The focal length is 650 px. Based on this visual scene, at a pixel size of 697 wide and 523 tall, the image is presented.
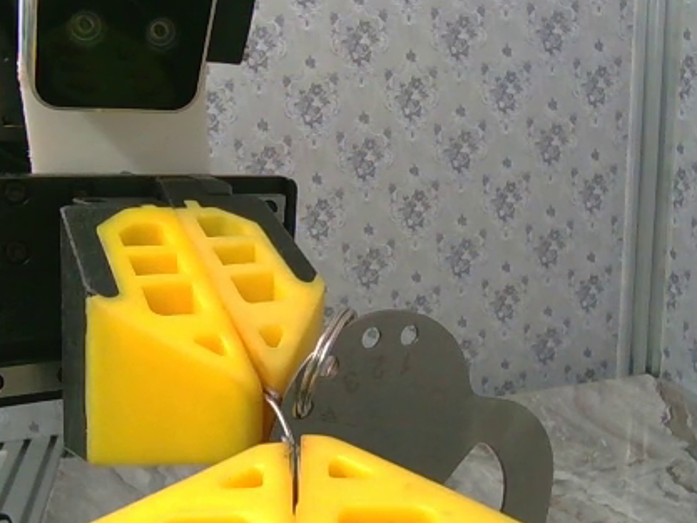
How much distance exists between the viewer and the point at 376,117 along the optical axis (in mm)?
747

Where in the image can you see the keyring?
(318, 348)

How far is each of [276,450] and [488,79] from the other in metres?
0.743

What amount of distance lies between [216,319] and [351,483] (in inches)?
2.07

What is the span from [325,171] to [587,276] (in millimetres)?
374

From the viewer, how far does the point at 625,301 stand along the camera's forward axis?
885 mm

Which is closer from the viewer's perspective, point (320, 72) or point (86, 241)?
point (86, 241)

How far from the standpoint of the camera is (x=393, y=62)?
2.416 ft

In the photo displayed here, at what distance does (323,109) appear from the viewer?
0.728 m

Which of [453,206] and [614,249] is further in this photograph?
[614,249]

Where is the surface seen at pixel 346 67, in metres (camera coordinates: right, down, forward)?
(-0.002, -0.217, 0.724)

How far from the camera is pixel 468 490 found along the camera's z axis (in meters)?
0.632

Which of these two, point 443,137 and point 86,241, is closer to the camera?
point 86,241

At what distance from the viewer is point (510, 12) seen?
757 millimetres

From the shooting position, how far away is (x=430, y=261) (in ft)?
2.649

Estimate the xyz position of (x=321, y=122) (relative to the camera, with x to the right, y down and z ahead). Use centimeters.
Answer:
(-3.1, -15.7, 73.1)

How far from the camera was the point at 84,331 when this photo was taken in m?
0.120

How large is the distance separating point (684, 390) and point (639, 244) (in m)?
0.181
